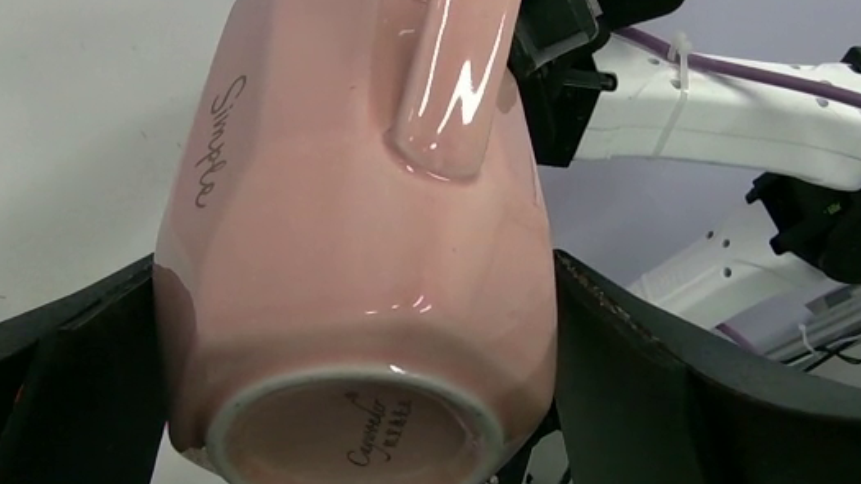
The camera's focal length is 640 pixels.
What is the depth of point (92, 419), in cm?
9.8
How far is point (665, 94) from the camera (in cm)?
34.3
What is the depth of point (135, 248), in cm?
53.7
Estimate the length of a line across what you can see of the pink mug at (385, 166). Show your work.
True span ≈ 6.7 cm
Edge pixels: (178, 175), (534, 161)
Span in the image = √((534 - 178)² + (175 - 161)²) = 356 px
